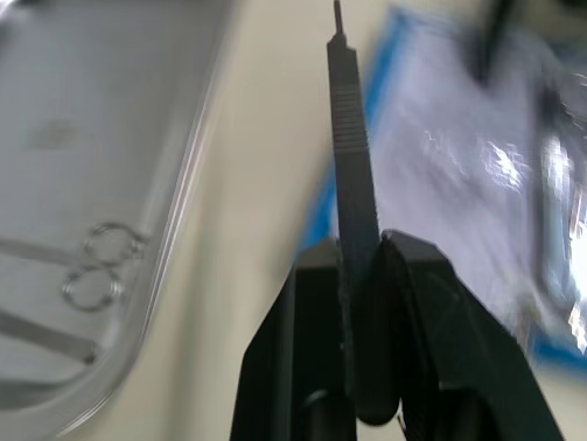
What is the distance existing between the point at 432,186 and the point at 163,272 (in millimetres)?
124

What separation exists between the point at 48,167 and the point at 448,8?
0.791ft

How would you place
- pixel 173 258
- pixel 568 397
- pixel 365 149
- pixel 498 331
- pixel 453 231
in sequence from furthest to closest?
1. pixel 173 258
2. pixel 453 231
3. pixel 568 397
4. pixel 365 149
5. pixel 498 331

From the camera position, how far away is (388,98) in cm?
22.4

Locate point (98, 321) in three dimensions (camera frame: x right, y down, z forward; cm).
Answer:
(-8.3, 4.3, 20.2)

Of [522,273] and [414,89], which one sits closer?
[522,273]

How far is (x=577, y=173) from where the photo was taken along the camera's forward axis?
0.192 m

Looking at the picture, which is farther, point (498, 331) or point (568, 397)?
point (568, 397)

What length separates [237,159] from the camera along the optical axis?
0.757 feet

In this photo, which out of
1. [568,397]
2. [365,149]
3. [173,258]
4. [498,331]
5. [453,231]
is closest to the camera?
[498,331]

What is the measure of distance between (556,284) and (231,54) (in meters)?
0.207

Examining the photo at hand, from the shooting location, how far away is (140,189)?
233mm

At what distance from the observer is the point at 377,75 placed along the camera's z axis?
233mm

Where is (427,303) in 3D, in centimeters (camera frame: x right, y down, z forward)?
(2.0, 1.2, 6.8)

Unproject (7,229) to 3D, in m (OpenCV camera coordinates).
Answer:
(-0.144, 0.004, 0.238)

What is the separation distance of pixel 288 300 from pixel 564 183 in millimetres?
168

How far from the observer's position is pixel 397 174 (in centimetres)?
20.2

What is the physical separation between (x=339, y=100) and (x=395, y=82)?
12.4 cm

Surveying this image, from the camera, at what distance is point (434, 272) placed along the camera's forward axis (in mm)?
75

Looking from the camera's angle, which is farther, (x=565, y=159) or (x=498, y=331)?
(x=565, y=159)

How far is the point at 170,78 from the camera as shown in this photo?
0.267 m

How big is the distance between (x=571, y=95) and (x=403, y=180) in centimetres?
9.7

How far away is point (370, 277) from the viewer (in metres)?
0.089
